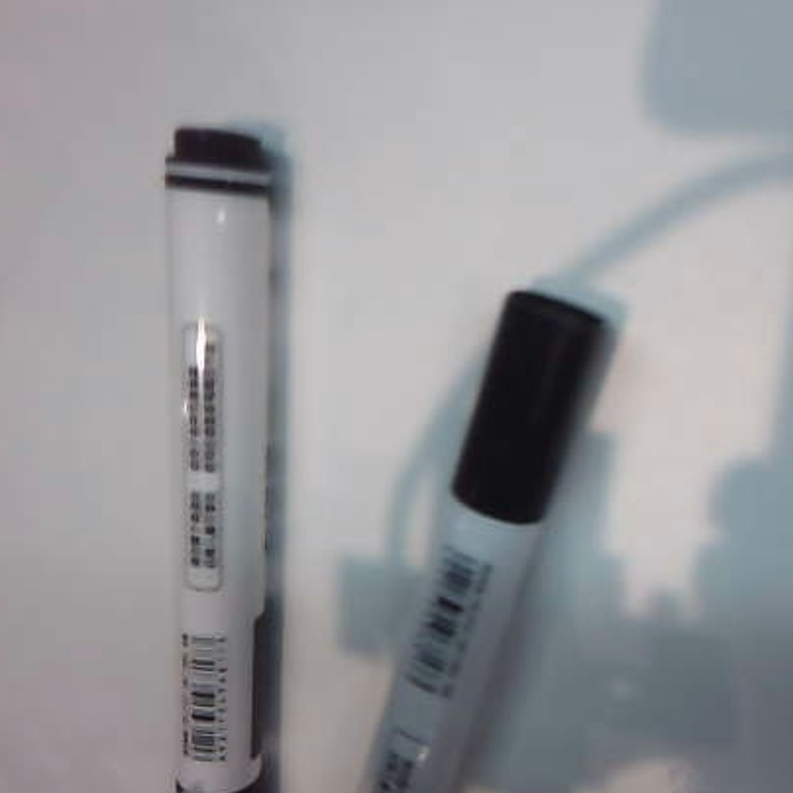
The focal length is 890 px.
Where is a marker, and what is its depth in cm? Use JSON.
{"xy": [546, 338], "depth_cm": 11.9}
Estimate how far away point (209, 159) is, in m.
0.13
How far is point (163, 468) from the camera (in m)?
0.17
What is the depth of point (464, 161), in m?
0.13
